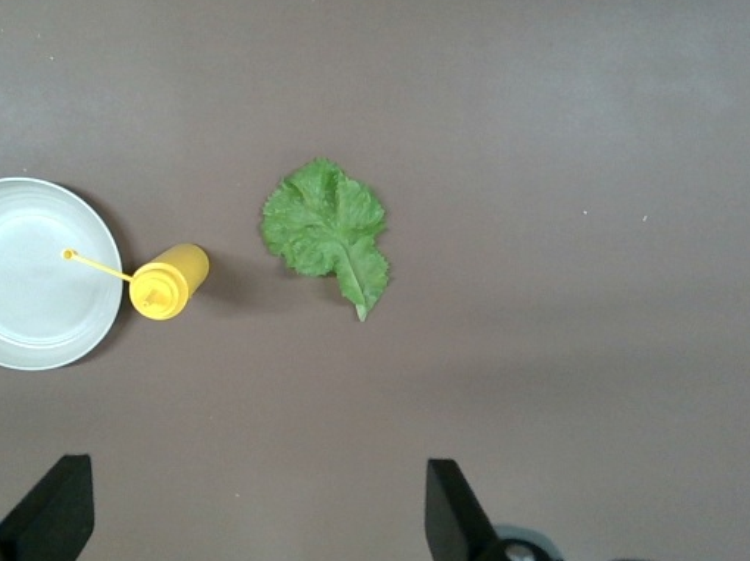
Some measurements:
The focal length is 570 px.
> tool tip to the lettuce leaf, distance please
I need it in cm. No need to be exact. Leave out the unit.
42
